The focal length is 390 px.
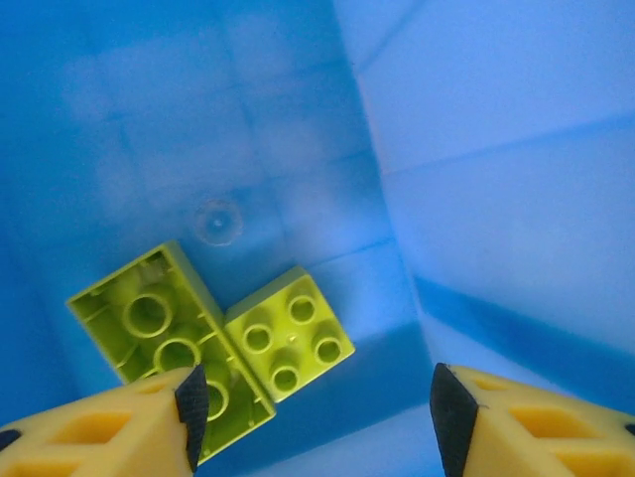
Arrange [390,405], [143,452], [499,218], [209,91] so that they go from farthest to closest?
[390,405] > [209,91] > [499,218] > [143,452]

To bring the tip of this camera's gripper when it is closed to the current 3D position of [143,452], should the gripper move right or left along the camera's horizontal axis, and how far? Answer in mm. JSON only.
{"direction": "left", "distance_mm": 28}

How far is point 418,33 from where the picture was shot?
0.10m

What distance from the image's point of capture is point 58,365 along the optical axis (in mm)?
125

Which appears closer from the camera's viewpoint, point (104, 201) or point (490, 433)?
point (490, 433)

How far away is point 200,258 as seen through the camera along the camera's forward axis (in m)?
0.14

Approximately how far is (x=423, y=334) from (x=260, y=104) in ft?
0.34

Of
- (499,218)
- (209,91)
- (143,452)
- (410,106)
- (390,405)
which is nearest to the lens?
(143,452)

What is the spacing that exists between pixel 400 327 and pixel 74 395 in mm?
117

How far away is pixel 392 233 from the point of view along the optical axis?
146mm

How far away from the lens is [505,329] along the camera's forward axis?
99 millimetres

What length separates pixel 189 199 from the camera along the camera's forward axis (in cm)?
13.4

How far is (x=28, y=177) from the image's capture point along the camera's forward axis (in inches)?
4.92

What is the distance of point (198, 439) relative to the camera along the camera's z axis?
87 mm

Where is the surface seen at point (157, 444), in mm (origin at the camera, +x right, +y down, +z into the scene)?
(-26, 35, 65)

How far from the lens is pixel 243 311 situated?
123mm

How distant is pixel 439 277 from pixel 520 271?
0.128ft

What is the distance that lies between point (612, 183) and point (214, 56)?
0.393 ft

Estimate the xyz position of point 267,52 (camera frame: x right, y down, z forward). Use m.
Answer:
(-0.016, -0.065, 0.134)

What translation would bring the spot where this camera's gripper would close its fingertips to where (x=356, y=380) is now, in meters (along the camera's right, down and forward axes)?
(0.015, 0.019, 0.059)

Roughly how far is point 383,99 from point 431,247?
0.05 m

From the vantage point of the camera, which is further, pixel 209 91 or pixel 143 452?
pixel 209 91

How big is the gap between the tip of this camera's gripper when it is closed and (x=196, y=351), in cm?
4.3

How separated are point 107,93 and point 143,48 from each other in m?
0.02

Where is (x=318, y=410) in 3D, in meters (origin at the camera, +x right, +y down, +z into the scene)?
(0.002, 0.066, 0.150)

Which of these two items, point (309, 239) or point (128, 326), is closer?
point (128, 326)

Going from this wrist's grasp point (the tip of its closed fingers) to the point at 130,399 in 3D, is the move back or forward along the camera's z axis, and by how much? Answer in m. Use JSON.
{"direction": "back", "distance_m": 0.020}
